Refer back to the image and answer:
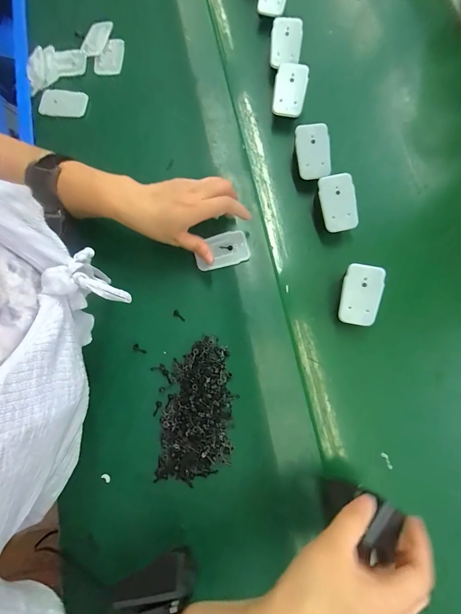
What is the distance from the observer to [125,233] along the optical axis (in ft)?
1.145

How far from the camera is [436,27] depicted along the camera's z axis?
402mm

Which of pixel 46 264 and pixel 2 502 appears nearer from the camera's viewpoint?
pixel 2 502

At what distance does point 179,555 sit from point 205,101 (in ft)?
1.817

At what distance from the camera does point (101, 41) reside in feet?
1.416

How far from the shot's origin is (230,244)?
36.8 cm

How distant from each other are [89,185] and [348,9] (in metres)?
0.549

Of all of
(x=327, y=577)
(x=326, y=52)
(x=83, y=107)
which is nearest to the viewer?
(x=327, y=577)

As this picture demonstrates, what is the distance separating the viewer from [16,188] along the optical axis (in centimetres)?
23.9

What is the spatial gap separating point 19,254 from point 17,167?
150 millimetres

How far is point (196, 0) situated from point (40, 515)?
768mm

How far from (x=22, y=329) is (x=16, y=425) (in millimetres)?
64

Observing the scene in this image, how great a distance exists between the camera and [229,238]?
0.369m

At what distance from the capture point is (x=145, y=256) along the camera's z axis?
1.189 feet

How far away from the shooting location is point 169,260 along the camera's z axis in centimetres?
36.5

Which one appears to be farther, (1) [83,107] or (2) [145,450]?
(1) [83,107]

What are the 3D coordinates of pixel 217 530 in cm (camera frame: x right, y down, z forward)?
(-1.4, 23.6, 29.5)

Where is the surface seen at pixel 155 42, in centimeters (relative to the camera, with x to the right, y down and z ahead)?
(-15.3, -54.4, 58.6)

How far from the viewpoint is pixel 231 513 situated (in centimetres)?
30.2

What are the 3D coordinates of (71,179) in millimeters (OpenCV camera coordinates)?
(-172, -138, 307)

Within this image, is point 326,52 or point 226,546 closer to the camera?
point 226,546

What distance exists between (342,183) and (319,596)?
1.293 ft

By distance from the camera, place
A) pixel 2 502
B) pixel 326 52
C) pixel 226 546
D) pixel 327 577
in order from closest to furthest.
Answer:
pixel 2 502, pixel 327 577, pixel 226 546, pixel 326 52
